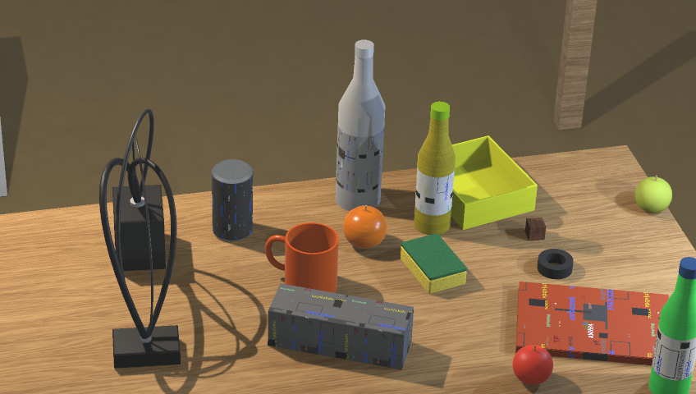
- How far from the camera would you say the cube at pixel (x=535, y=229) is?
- 3.00 meters
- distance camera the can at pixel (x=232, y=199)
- 2.93 meters
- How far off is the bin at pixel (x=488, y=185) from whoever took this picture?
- 3.13 meters
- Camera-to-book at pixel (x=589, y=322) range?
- 2.82 meters
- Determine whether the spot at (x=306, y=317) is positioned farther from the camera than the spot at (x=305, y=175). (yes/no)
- no
